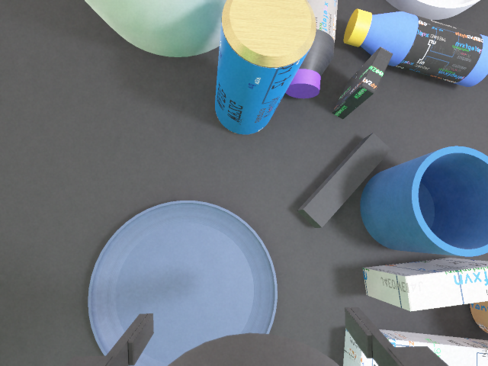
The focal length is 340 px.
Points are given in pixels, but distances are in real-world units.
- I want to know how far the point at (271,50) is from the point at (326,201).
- Approx. 0.151 metres
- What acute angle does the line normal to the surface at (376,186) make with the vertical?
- Approx. 89°
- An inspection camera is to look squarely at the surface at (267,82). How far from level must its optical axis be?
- Approx. 0°
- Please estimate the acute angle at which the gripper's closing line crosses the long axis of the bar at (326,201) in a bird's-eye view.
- Approx. 44°
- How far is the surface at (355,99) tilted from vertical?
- Approx. 0°
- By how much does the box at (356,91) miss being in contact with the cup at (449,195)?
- Approx. 0.060 metres
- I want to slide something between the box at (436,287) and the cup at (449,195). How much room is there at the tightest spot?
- Approx. 0.010 metres
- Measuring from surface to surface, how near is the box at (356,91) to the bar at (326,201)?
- Approx. 0.027 metres
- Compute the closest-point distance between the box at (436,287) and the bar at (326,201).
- Approx. 0.055 metres
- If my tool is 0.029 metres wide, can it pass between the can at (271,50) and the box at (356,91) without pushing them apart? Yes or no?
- Yes
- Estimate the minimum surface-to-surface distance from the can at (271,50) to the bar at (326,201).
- Approx. 0.074 metres
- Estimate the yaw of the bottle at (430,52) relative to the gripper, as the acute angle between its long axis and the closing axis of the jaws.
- Approx. 15°
